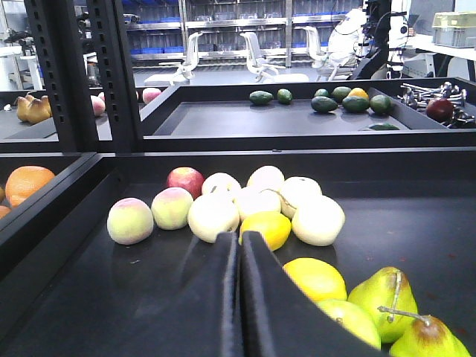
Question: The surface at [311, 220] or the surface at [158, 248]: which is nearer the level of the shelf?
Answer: It's the surface at [158, 248].

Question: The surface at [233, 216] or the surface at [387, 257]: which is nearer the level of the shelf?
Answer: The surface at [387, 257] is lower.

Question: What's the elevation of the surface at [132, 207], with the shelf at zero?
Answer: Its height is 59 mm.

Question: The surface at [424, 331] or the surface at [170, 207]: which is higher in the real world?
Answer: It's the surface at [424, 331].

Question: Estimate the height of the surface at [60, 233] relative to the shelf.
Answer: Its height is 37 mm.

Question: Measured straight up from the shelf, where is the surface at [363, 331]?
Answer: It's 68 mm up.

